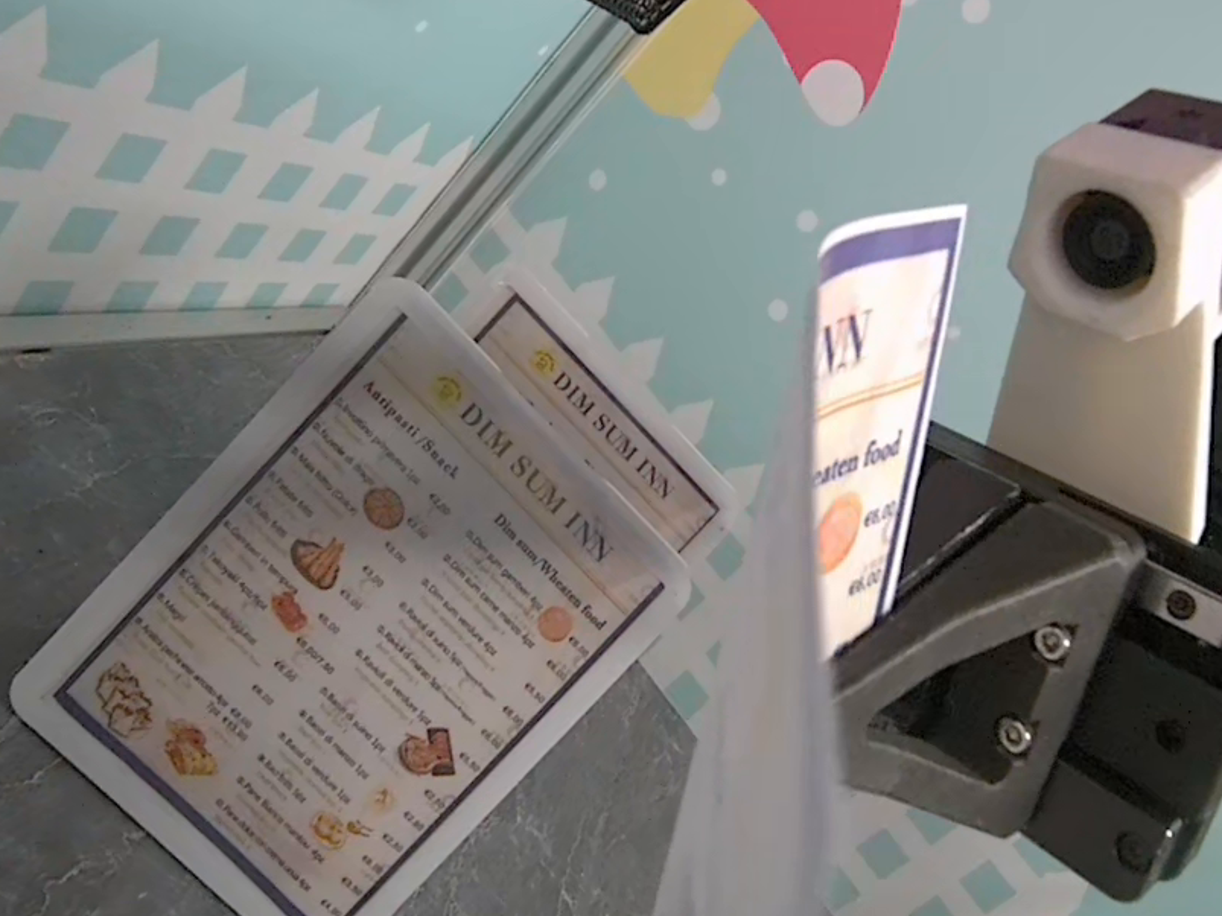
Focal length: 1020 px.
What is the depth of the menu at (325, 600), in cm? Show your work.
Physical span ≈ 16.4 cm
Edges: (201, 482), (513, 779)
Apparent span = √((513 - 201)² + (779 - 482)²) = 431 px
Distance = focal length × physical span / apparent span = 1020 × 16.4 / 431 = 38.8 cm
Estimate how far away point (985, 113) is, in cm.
70.7
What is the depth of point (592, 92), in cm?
78.7
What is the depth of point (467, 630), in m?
0.405
